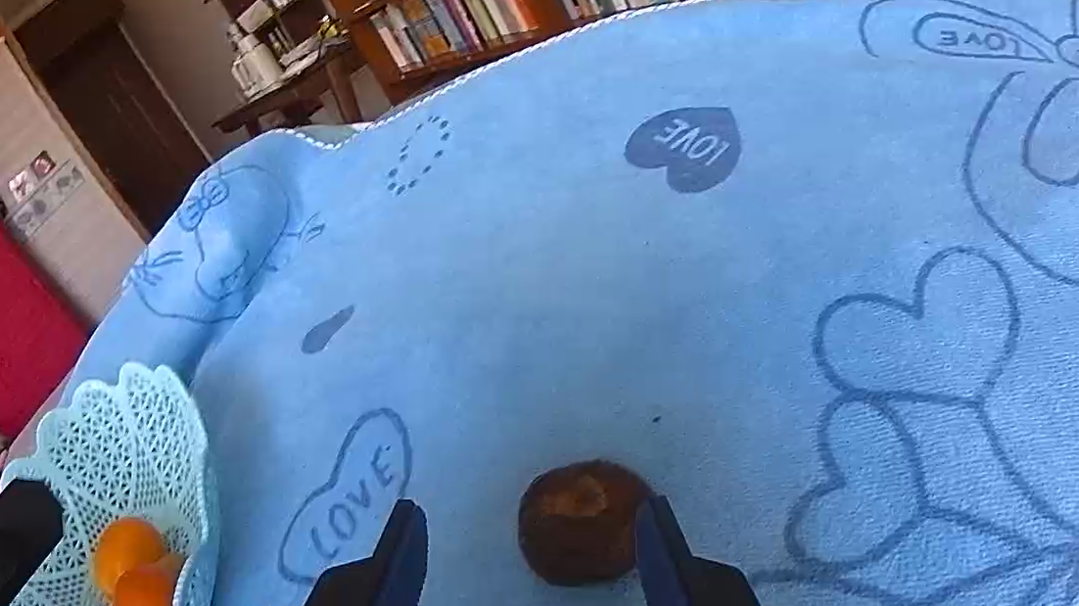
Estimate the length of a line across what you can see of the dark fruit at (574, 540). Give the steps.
Physical span ≈ 3.7 cm
Opposite edges: (565, 585), (593, 460)
Span in the image = √((593 − 565)² + (585 − 460)²) = 128 px
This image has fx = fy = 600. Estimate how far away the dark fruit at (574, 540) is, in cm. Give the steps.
Distance = focal length × physical span / span in the image = 600 × 3.7 / 128 = 17.3 cm
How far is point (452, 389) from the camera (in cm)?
24.5
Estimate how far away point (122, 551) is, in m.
0.220
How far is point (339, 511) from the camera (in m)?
0.228
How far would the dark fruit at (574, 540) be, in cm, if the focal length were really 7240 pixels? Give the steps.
Distance = focal length × physical span / span in the image = 7240 × 3.7 / 128 = 209.3 cm
